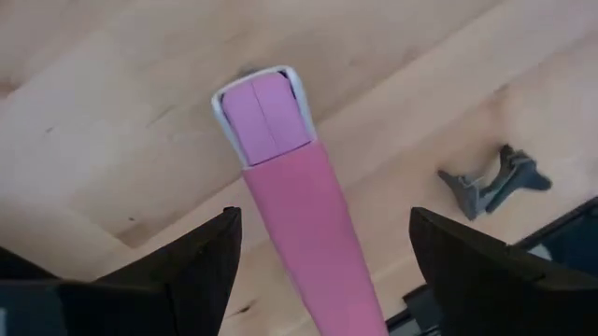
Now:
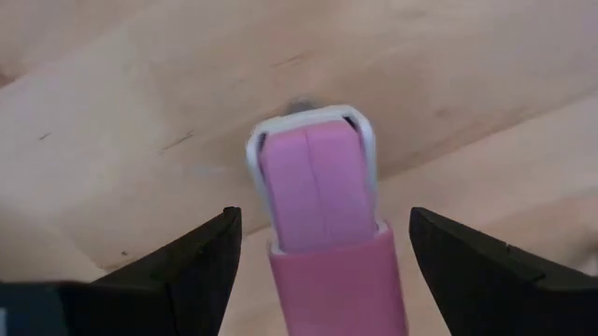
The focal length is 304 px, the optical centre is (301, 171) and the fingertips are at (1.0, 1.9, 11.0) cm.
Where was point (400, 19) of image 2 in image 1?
out of view
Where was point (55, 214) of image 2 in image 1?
[68, 195]
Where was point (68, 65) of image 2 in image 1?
[61, 67]
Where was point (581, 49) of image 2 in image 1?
out of view
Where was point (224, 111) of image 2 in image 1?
[191, 85]
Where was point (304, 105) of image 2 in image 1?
[249, 72]
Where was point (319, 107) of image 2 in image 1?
[260, 70]
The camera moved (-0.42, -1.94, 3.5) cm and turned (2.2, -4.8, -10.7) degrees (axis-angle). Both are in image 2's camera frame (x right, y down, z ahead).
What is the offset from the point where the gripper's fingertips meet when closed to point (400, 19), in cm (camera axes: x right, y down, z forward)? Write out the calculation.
Match in image 1: out of view, so can't triangulate
Estimated depth ≈ 9.2 cm
Right of the camera = (x - centre x) · depth / focal length = (400 - 301) · 9.2 / 304 = 3.0 cm
Down from the camera = (y - centre y) · depth / focal length = (19 - 171) · 9.2 / 304 = -4.6 cm
From the fingertips = (right, down, depth) - fingertips = (3.0, -4.6, 9.2) - (1.0, 1.9, 11.0) = (2.0, -6.5, -1.8) cm
Between the fingers? no
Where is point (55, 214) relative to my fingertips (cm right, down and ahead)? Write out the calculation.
Match in image 1: (68, 195)
Lens distortion: small
Corrected for the turn = (68, 195) rotated by (-2.2, 4.8, 10.7) degrees = (104, 166)
Disparity in x = 104 - 55 = 49 px
Pixels from centre = 104 - 301 = -197 px
Depth = (focal length · move right - pixels from centre · move ahead) / disparity = (304 · (-0.42) - (-197) · 3.5) / 49 = (-127.68 - (-689.5)) / 49 = 561.82 / 49 = 11.5 cm
Right of the camera ≈ -9.5 cm
Down from the camera ≈ 1.7 cm
From the fingertips = (right, down, depth) - fingertips = (-9.5, 1.7, 11.5) - (1.0, 1.9, 11.0) = (-10.5, -0.2, 0.5) cm
Between the fingers? no
